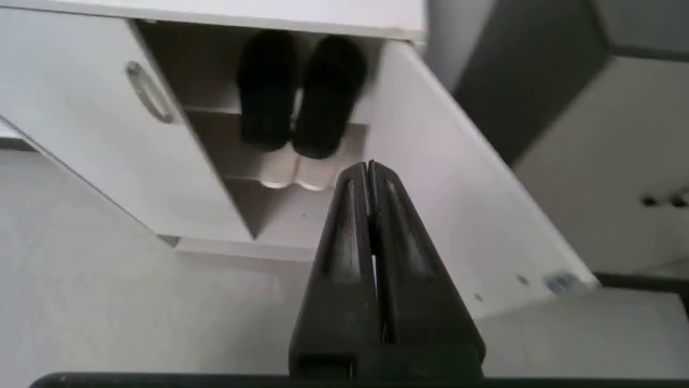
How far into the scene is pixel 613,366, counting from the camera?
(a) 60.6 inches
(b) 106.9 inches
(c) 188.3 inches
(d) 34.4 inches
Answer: d
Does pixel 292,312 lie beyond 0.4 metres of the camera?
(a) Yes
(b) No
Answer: a
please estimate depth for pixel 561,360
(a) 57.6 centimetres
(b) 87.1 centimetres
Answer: b
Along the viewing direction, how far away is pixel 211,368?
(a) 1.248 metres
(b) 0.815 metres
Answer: b
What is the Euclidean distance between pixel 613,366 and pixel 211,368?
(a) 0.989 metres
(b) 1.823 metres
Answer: a
